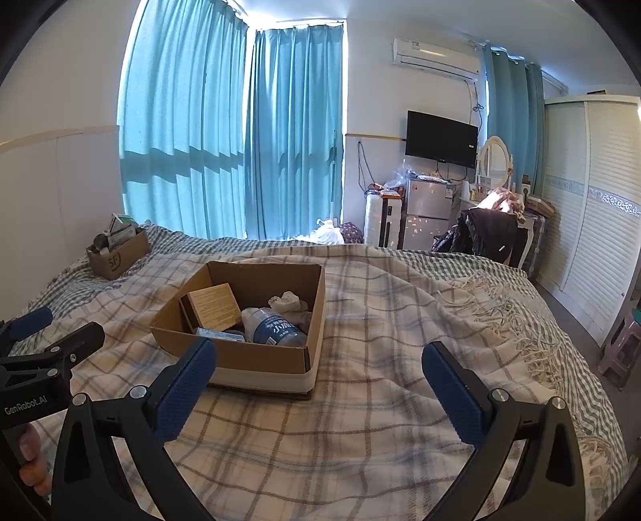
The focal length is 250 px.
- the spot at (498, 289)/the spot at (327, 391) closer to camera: The spot at (327, 391)
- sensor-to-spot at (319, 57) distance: 1.76 meters
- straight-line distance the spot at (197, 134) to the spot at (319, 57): 1.50 meters
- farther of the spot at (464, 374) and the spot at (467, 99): The spot at (467, 99)
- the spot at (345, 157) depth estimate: 2.13 meters
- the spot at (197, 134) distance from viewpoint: 1.31 meters
